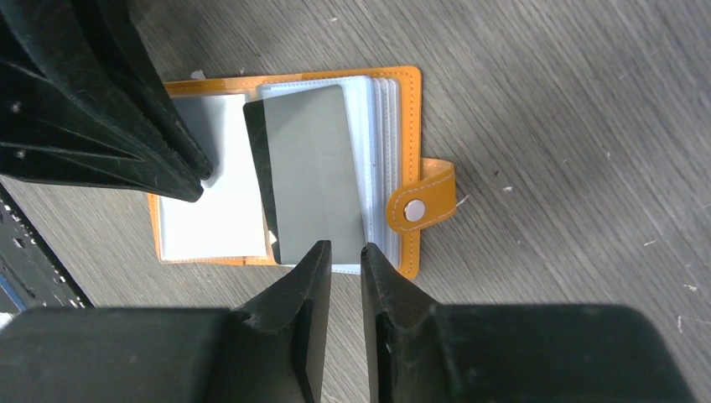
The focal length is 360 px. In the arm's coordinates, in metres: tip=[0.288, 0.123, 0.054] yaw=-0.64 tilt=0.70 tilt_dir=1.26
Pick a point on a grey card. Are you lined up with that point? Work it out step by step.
Grey card: pixel (317, 203)
Going straight down, the gripper lands at: (358, 232)
Offset right in the picture ~ -0.021 m
Offset up in the picture ~ 0.013 m
Picture right, in the arm's axes = (cos(yaw), sin(yaw)) = (cos(-0.64), sin(-0.64)) = (0.802, -0.597)
Picture up, in the arm's axes = (-sin(yaw), cos(yaw)) = (0.597, 0.802)
Move = offset right * picture right + offset up * picture up = -0.021 * (0.802, -0.597) + 0.013 * (0.597, 0.802) = (-0.009, 0.023) m
Target = tip + move = (0.288, 0.123) + (-0.009, 0.023) = (0.279, 0.146) m
Distance to move = sqrt((-0.009)**2 + 0.023**2) = 0.025 m
Lined up (within 0.02 m)? 0.025 >= 0.02, so no
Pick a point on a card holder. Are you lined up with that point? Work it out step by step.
Card holder: pixel (421, 205)
Going straight down, the gripper lands at: (358, 232)
Offset right in the picture ~ 0.030 m
Offset up in the picture ~ 0.017 m
Picture right, in the arm's axes = (cos(yaw), sin(yaw)) = (cos(-0.64), sin(-0.64)) = (0.802, -0.597)
Picture up, in the arm's axes = (-sin(yaw), cos(yaw)) = (0.597, 0.802)
Move = offset right * picture right + offset up * picture up = 0.030 * (0.802, -0.597) + 0.017 * (0.597, 0.802) = (0.034, -0.004) m
Target = tip + move = (0.288, 0.123) + (0.034, -0.004) = (0.322, 0.119) m
Distance to move = sqrt(0.034**2 + (-0.004)**2) = 0.034 m
Lined up (within 0.02 m)? 0.034 >= 0.02, so no
